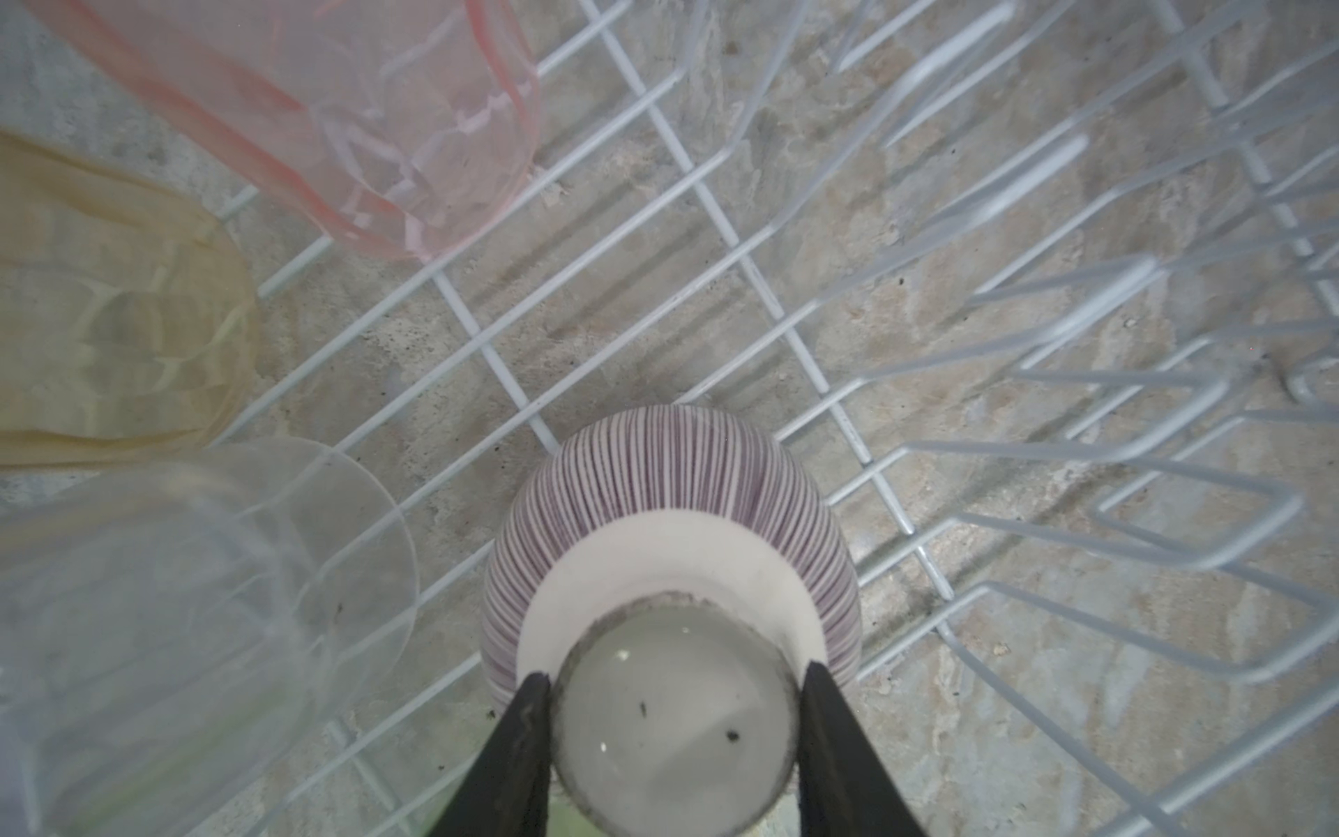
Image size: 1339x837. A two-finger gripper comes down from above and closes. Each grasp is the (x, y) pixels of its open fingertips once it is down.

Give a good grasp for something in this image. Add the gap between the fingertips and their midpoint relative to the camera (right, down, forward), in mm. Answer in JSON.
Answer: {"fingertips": [[629, 347], [829, 193]], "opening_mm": 85, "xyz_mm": [24, -51, 163]}

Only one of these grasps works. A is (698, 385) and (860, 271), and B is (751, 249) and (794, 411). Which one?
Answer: A

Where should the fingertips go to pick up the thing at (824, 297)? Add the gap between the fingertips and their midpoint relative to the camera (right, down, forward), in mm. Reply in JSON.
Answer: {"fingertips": [[757, 295], [799, 361]], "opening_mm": 26, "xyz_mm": [42, -33, 163]}

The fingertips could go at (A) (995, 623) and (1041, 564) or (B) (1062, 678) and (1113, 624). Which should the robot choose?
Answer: A

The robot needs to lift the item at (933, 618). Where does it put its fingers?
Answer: [[996, 544], [1001, 626]]

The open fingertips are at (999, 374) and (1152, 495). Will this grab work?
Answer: Yes

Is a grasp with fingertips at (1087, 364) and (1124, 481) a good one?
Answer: Yes

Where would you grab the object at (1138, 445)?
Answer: [[1076, 387], [1092, 483]]

